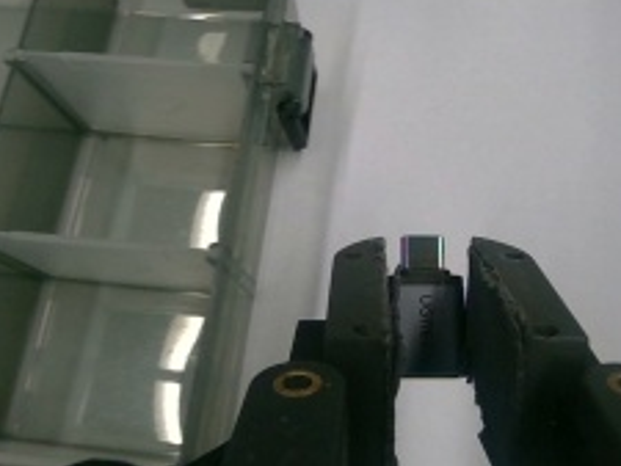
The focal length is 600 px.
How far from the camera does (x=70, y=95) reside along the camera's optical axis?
7.08 inches

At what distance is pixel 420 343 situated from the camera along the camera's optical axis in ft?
0.29

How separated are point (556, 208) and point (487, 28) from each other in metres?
0.07

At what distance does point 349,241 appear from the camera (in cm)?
18.2

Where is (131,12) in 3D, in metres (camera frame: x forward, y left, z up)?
(0.215, 0.061, 0.076)

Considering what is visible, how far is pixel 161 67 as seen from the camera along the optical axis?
0.522 ft

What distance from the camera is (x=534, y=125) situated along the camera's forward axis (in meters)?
0.19

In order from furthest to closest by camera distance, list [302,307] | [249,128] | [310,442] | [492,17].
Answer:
[492,17] > [302,307] > [249,128] > [310,442]

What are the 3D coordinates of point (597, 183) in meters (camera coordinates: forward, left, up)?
(0.177, -0.089, 0.015)

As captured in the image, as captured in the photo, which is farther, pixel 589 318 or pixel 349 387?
pixel 589 318

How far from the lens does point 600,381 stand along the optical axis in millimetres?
66

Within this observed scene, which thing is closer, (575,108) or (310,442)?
(310,442)

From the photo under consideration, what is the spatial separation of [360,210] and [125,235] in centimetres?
7.2

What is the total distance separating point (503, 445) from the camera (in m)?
0.07

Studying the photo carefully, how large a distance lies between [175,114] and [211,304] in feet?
0.22

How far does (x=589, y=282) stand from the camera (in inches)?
6.61

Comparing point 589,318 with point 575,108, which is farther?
point 575,108

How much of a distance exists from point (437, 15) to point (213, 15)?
0.250 feet

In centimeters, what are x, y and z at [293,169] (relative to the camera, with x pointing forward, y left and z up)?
(19.2, 0.5, 2.0)

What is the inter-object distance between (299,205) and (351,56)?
0.06 meters

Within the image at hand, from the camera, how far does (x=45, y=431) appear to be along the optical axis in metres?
0.17

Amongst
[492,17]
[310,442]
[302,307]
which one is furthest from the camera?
[492,17]

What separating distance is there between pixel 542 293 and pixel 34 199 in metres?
0.15
